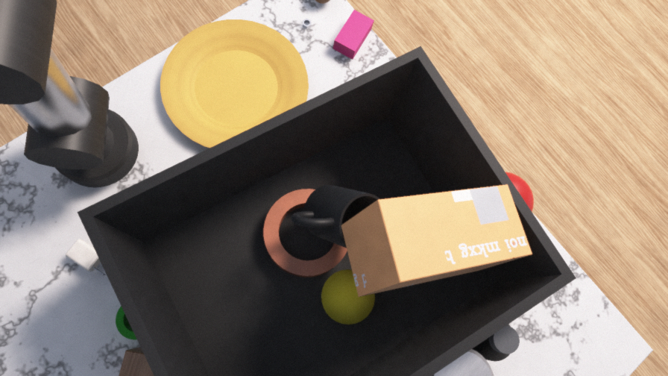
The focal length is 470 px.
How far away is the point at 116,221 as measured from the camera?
489mm

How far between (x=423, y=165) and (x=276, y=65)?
0.260m

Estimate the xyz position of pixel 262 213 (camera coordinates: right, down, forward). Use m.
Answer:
(-0.096, 0.035, 0.631)

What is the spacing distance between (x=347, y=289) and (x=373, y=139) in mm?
230

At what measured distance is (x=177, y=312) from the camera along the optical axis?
58.1 centimetres

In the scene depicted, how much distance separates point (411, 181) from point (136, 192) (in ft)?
1.213

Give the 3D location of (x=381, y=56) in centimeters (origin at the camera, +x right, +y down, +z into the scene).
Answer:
(7.3, -20.2, 71.6)

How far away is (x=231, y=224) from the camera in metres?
0.623

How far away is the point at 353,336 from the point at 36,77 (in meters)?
0.446

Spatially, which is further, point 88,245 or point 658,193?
point 658,193

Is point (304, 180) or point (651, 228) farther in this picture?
point (651, 228)

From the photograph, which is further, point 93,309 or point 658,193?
point 658,193

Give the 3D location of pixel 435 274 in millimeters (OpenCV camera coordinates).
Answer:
(92, 79, 422)

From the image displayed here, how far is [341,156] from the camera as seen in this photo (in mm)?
664

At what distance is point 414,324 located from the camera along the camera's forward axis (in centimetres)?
61.3

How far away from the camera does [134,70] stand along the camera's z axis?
0.668m

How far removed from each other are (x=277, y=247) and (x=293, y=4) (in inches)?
15.08

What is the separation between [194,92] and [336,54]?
218mm

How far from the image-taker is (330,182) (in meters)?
0.652

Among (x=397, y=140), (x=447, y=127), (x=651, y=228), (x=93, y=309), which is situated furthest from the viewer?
(x=651, y=228)

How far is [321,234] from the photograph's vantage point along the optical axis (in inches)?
21.95

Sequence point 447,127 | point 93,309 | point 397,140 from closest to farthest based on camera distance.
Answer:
point 447,127, point 93,309, point 397,140

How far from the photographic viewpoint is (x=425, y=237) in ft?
1.415
